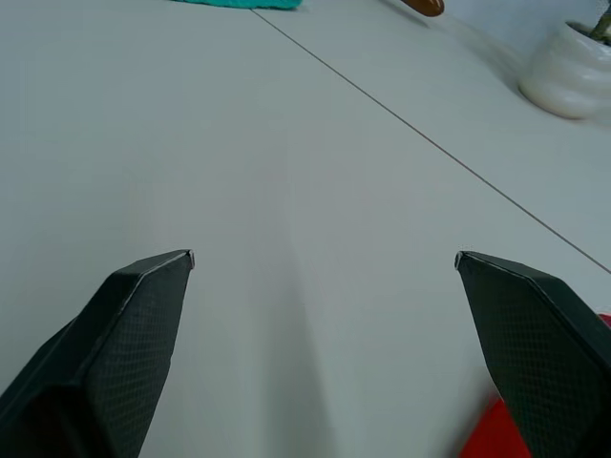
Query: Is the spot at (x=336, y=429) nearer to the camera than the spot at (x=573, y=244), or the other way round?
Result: the spot at (x=336, y=429)
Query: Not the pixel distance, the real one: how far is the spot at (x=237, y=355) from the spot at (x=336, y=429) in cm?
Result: 4.3 centimetres
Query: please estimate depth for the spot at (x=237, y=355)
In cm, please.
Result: 13.5 centimetres
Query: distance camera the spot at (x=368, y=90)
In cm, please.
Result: 33.5 centimetres
